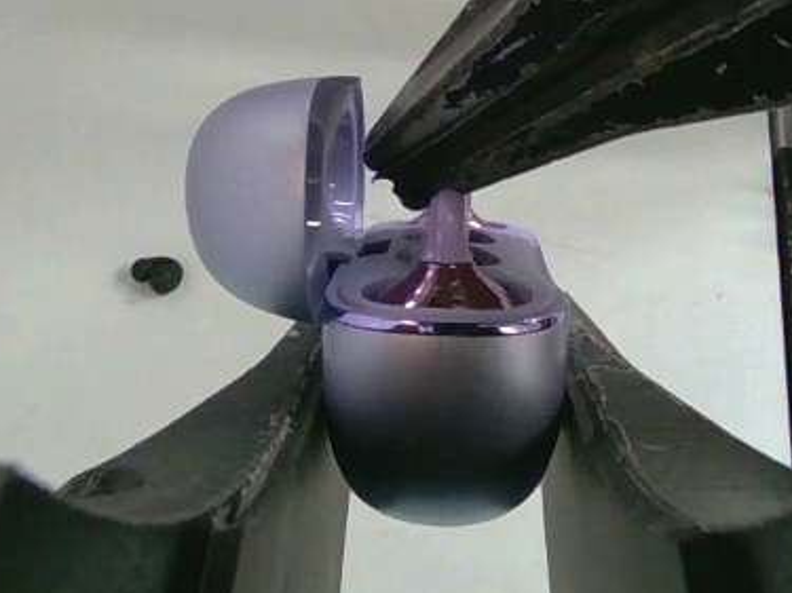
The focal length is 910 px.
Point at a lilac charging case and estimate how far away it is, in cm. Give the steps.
Pixel: (446, 378)
Edge pixels: (259, 87), (530, 493)
Size in pixels = √((530 − 259)² + (493 − 87)²) = 488 px
True size ≈ 5.5 cm
Depth = focal length × true size ÷ size in pixels = 910 × 5.5 ÷ 488 = 10.3 cm
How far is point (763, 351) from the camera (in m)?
0.482
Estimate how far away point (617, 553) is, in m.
0.081
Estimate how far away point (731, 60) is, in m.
0.088
